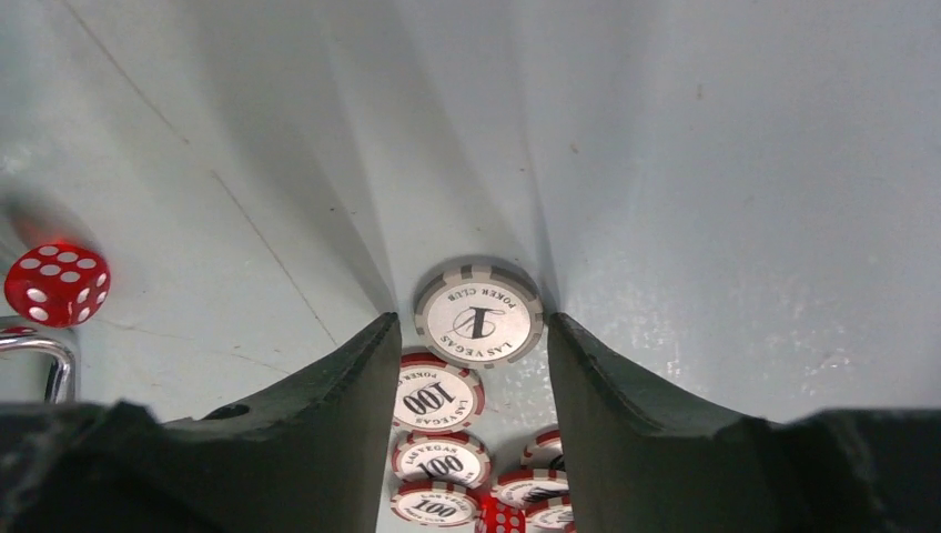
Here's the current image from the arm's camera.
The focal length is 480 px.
**For the next grasp on the small red die located at column 57, row 283, shift left or shift right?**
left

**fingers to the white chip located at column 478, row 310 how far
In millimeters, please. Just the number.**
8

